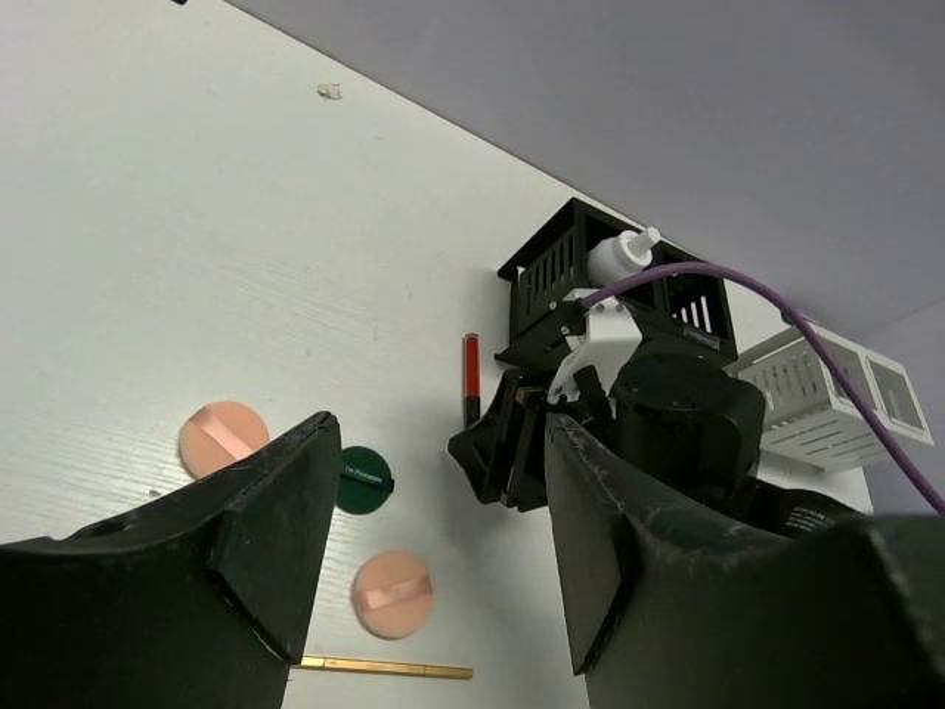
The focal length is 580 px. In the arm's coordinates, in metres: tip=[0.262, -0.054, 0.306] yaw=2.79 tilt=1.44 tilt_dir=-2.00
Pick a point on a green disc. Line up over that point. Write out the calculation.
Green disc: at (365, 486)
Spot straight below the gripper: (224, 586)
Gap right in the picture ≈ 0.086 m
Gap up in the picture ≈ 0.079 m
Picture right, in the arm's axes = (cos(yaw), sin(yaw)) = (cos(2.79), sin(2.79)) = (-0.939, 0.344)
Picture up, in the arm's axes = (-sin(yaw), cos(yaw)) = (-0.344, -0.939)
Move = gap right × picture right + gap up × picture up = 0.086 × (-0.939, 0.344) + 0.079 × (-0.344, -0.939) = (-0.108, -0.045) m
Target = tip + move = (0.262, -0.054) + (-0.108, -0.045) = (0.154, -0.099) m
Distance to move = √((-0.108)² + (-0.045)²) = 0.117 m
Already lined up (within 0.02 m)? 0.117 ≥ 0.02, so no
